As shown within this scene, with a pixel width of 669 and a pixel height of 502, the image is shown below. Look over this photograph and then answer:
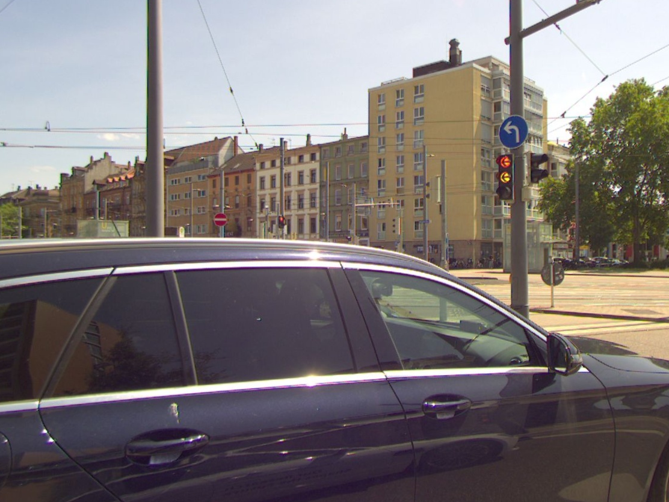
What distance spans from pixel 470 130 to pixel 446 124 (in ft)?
10.5

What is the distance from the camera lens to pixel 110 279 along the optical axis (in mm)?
1840

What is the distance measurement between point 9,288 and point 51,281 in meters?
0.11

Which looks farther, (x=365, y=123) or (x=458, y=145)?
(x=365, y=123)

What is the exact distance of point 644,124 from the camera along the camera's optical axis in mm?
58502

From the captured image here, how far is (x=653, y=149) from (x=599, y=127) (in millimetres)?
7132

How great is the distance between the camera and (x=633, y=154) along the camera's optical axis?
59.0 metres

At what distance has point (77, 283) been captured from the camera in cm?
182

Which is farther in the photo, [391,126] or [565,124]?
[391,126]

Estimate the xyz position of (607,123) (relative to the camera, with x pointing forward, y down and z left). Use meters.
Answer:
(64.54, -13.42, -29.85)

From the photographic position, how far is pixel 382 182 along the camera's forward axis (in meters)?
76.6

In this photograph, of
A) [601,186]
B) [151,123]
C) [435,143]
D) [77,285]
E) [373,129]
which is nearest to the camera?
[77,285]

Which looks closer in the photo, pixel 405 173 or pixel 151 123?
pixel 151 123

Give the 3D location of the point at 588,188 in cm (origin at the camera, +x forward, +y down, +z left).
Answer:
(6482, -656, -2783)

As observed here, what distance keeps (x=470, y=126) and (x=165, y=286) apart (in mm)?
69489

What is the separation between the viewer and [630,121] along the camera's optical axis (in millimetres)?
59171

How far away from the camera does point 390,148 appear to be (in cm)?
7577

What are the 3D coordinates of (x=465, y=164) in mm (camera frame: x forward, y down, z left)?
(68350, -9547, -15080)

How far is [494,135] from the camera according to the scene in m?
11.1

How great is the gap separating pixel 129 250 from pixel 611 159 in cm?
7440

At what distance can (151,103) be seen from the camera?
9111mm

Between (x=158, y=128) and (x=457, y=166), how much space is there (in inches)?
2469

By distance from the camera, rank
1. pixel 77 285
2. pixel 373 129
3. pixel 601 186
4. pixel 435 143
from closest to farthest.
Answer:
1. pixel 77 285
2. pixel 601 186
3. pixel 435 143
4. pixel 373 129
